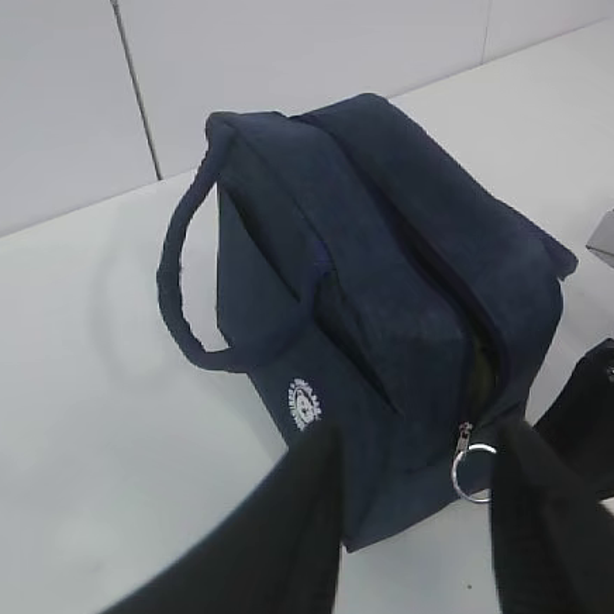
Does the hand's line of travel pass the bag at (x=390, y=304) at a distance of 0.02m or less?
No
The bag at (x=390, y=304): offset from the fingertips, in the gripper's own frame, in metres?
0.010m left / 0.040m down / 0.179m forward
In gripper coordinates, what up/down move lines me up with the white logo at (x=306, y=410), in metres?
0.114m down
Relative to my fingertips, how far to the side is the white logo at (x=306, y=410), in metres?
0.055m left
